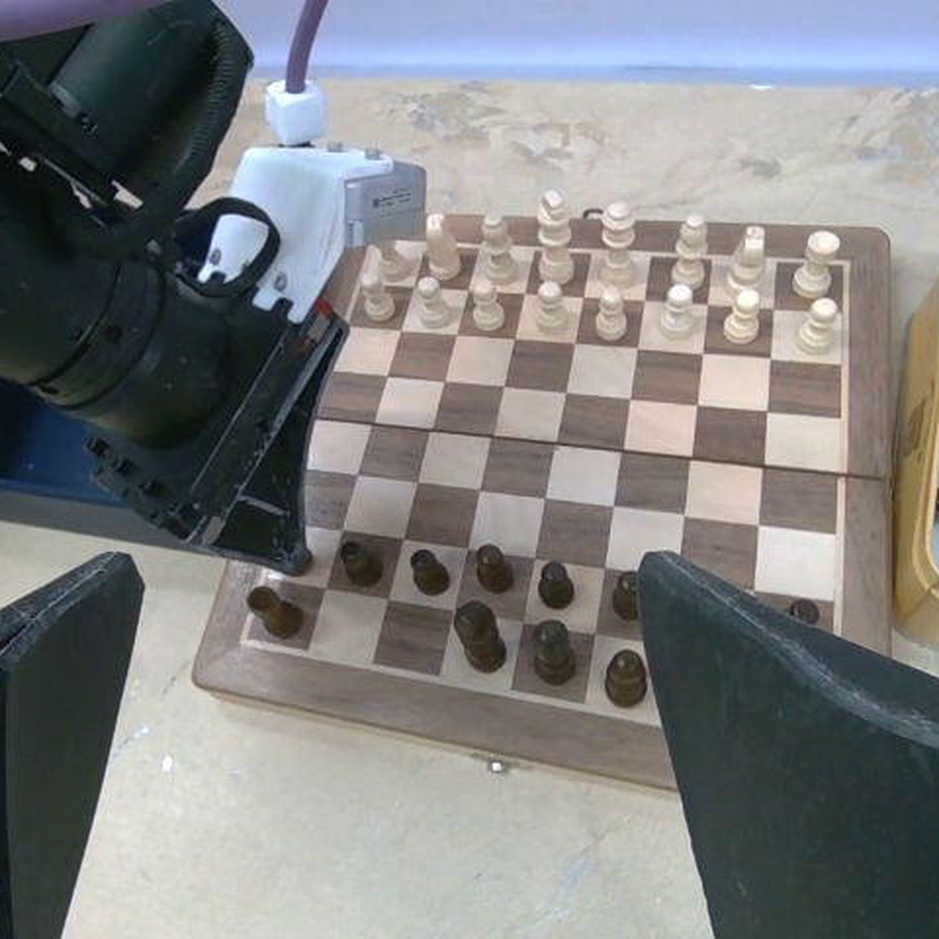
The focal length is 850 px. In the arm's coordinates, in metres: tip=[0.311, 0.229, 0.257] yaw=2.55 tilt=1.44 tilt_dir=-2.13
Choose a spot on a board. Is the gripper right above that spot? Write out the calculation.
Board: at (583, 450)
Where the gripper would land: (528, 810)
Error right in the picture ≈ 0.041 m
Error up in the picture ≈ 0.152 m
Picture right, in the arm's axes = (cos(yaw), sin(yaw)) = (cos(2.55), sin(2.55)) = (-0.830, 0.558)
Picture up, in the arm's axes = (-sin(yaw), cos(yaw)) = (-0.558, -0.830)
Move = error right × picture right + error up × picture up = 0.041 × (-0.830, 0.558) + 0.152 × (-0.558, -0.830) = (-0.119, -0.103) m
Goal = tip + move = (0.311, 0.229) + (-0.119, -0.103) = (0.192, 0.126) m
Length of the move = √((-0.119)² + (-0.103)²) = 0.157 m
Lined up (within 0.02 m)? 0.157 ≥ 0.02, so no
